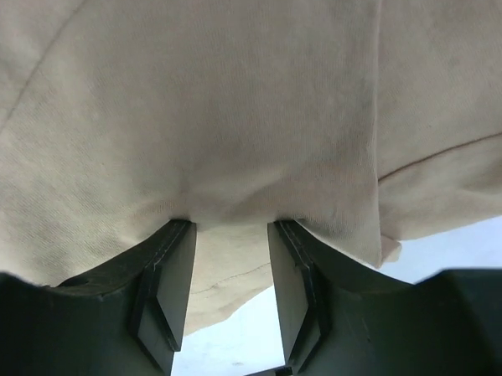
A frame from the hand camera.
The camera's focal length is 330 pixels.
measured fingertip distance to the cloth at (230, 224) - 1.3 centimeters
